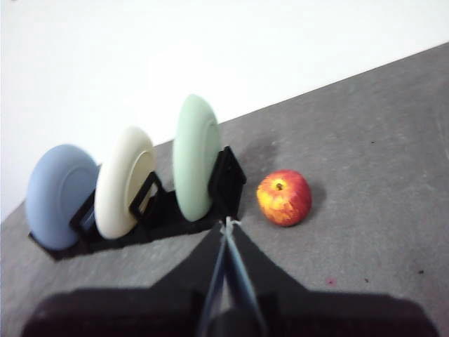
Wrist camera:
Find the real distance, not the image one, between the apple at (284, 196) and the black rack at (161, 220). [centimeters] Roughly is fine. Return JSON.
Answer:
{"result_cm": 26}
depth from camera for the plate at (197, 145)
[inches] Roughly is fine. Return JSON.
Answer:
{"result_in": 16}
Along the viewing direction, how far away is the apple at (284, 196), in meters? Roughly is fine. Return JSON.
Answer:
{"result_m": 0.40}
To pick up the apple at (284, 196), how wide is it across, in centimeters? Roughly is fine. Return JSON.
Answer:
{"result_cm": 7}
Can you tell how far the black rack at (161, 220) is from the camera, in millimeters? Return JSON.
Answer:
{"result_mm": 571}
